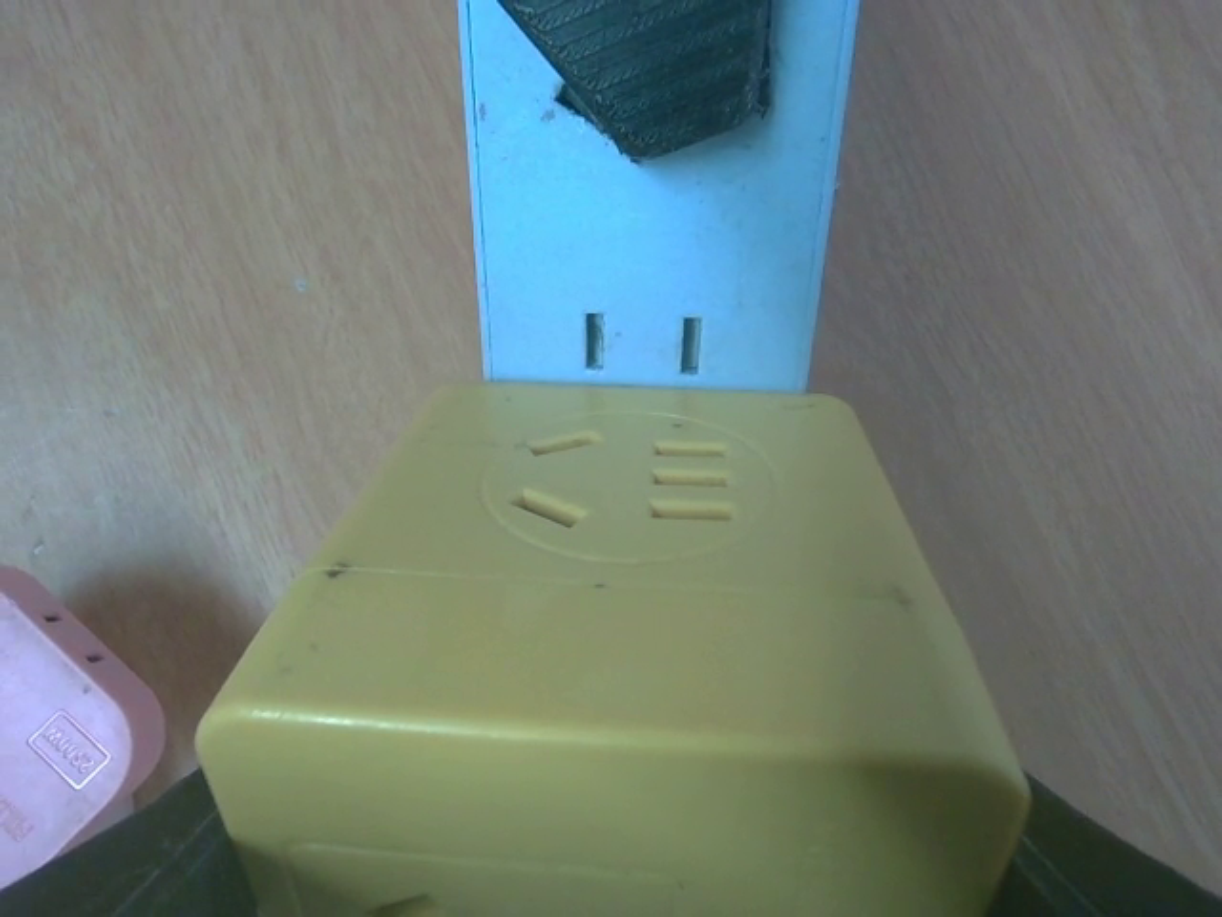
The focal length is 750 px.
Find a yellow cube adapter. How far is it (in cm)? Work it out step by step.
Location: (621, 654)
Endpoints: (249, 650), (969, 650)
Apparent size = 969 - 249 = 720 px
Real size ≈ 6.2 cm
Depth = focal length × real size / apparent size = 750 × 6.2 / 720 = 6.5 cm
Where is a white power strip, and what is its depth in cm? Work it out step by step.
Location: (673, 268)
Endpoints: (472, 195), (833, 195)
Apparent size = 833 - 472 = 361 px
Real size ≈ 5.0 cm
Depth = focal length × real size / apparent size = 750 × 5.0 / 361 = 10.4 cm
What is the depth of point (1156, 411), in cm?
25.1
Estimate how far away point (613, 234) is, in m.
0.107
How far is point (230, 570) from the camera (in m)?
0.203
